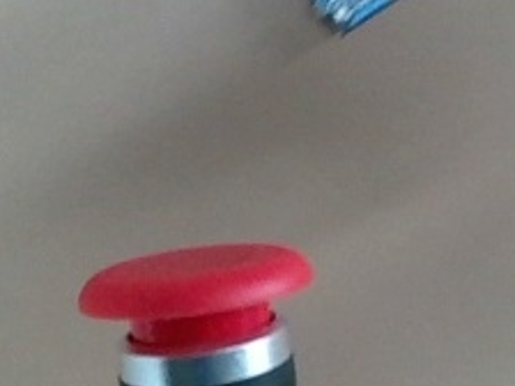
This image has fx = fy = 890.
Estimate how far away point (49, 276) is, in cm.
43.3
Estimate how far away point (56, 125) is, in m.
0.408
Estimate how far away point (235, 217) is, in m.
0.428
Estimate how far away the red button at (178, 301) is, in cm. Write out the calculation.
Physical span: about 3.6 cm
Edge pixels: (81, 310), (297, 291)
Span in pixels = sqrt((297 - 81)^2 + (310 - 291)^2) = 217 px
Depth = focal length * physical span / span in pixels = 890 * 3.6 / 217 = 14.8 cm
